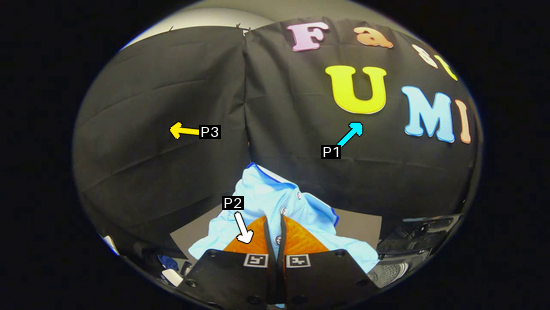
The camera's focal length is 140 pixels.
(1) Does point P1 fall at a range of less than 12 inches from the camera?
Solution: No
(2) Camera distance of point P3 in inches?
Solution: It's 19.6 inches away.
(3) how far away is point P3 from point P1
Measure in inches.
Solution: Just about 36.8 inches.
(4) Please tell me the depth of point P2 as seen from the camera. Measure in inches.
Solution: Around 3.4 inches.
